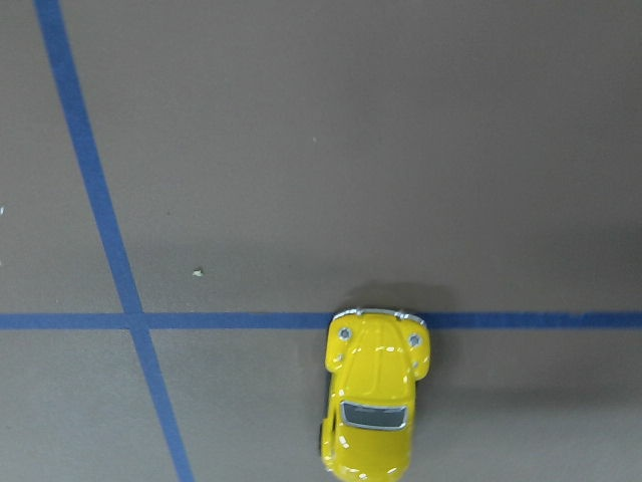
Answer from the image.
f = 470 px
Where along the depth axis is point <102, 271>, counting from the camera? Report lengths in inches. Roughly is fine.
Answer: 9 in.
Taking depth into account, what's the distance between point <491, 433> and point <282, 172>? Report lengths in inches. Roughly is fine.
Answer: 7 in.
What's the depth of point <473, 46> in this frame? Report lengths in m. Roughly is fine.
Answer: 0.17 m.
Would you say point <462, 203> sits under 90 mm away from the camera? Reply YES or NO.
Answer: NO.
